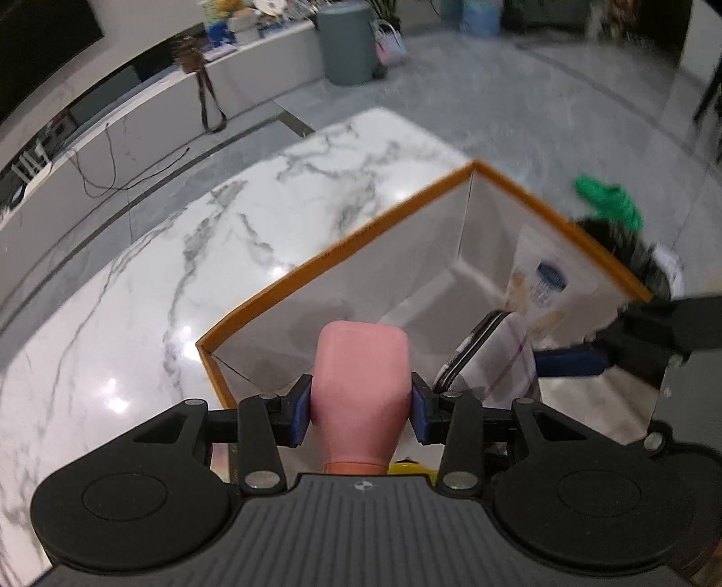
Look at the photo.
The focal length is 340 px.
Locate the pink bottle and estimate the distance from the camera (cm).
x=361, y=384, 12.0 centimetres
What distance is point x=227, y=124 from the camera at, in cm?
128.1 centimetres
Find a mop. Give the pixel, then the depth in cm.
mop not visible
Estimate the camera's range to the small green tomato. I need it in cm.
no small green tomato in this image
Do you have the white marble table in sight?
yes
